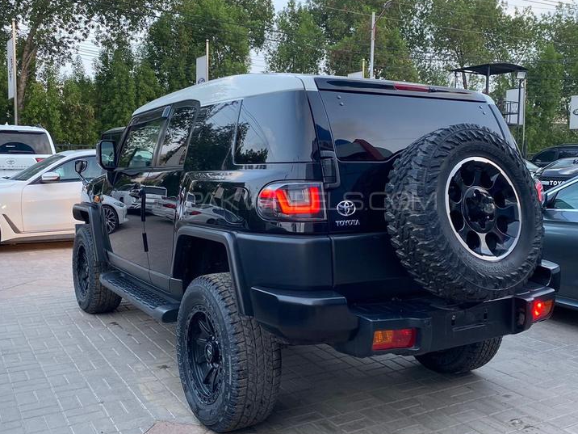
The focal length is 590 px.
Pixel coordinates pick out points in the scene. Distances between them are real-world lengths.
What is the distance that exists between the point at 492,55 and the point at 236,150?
48.3 meters

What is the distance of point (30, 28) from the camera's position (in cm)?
2730

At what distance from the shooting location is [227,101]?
3.49m

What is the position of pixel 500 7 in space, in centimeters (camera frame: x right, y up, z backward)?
(1697, 1682, -4622)

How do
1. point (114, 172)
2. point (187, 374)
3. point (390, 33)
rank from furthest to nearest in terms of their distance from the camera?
point (390, 33)
point (114, 172)
point (187, 374)

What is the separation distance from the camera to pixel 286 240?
2.79m

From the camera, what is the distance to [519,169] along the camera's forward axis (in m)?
3.04

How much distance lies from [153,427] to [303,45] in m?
38.4

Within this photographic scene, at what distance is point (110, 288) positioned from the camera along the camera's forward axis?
4.81 metres

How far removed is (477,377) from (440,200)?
1993 millimetres

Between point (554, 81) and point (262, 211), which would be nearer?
point (262, 211)

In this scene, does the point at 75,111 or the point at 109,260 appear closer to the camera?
the point at 109,260

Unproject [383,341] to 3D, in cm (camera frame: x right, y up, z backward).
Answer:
(44, -58, -274)

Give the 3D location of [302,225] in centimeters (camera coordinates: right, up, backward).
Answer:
(6, -4, -281)

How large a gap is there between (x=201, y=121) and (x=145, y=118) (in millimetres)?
1286

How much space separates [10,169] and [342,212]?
9.90 meters

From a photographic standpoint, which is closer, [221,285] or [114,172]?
[221,285]

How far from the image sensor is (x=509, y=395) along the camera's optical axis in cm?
385

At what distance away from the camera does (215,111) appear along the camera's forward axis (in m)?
3.59

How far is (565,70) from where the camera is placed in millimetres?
45272

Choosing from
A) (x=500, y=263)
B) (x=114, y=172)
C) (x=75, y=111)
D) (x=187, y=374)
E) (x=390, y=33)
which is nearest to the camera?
(x=500, y=263)

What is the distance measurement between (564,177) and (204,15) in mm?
25762

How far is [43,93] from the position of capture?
1043 inches
